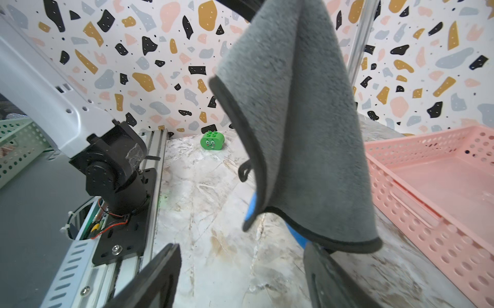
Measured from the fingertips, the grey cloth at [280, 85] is 8 cm away.
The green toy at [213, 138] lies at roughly 47 cm from the camera.
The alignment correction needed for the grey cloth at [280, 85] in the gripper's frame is 2 cm right and 8 cm up.
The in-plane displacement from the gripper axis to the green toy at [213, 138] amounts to 9 cm left and 9 cm down.
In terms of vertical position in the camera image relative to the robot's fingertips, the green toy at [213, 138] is further up.
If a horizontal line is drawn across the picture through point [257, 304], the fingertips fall above it.
